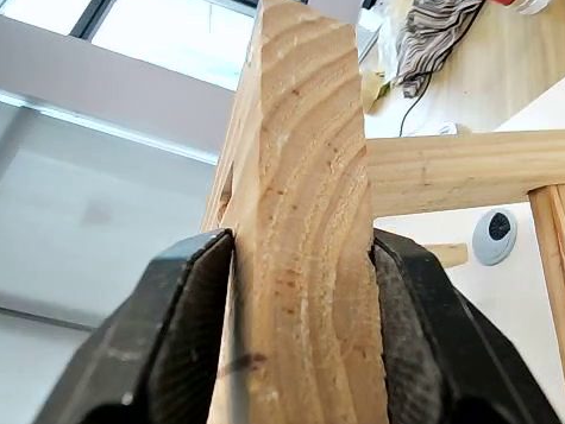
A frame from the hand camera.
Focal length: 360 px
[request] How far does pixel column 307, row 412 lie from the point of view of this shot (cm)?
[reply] Roughly 6.9cm from the viewpoint.
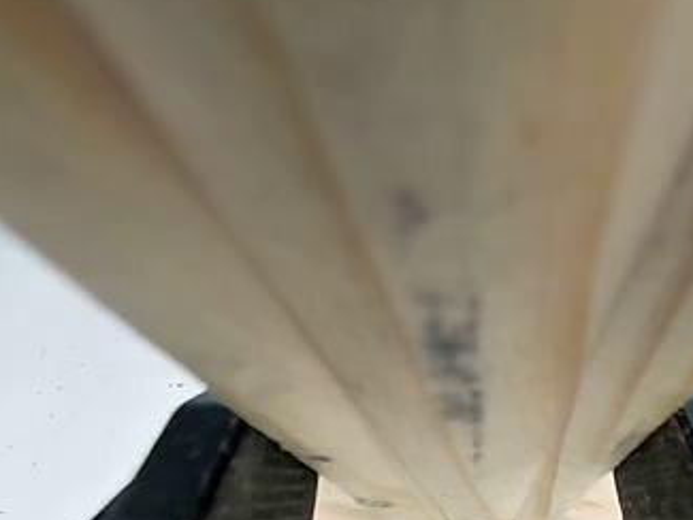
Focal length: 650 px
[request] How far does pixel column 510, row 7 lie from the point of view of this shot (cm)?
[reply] Roughly 3.7cm from the viewpoint.
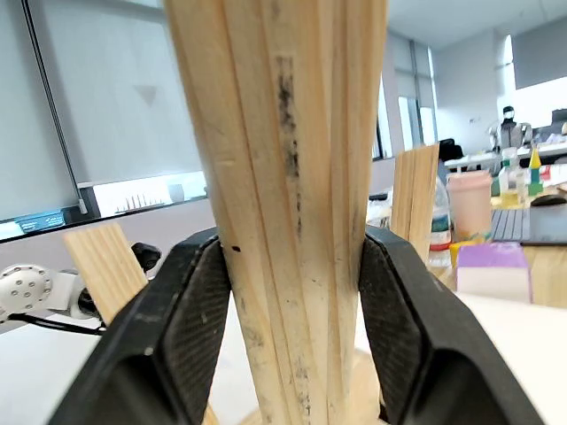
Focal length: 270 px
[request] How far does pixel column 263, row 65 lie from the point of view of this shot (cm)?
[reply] Roughly 5.6cm from the viewpoint.
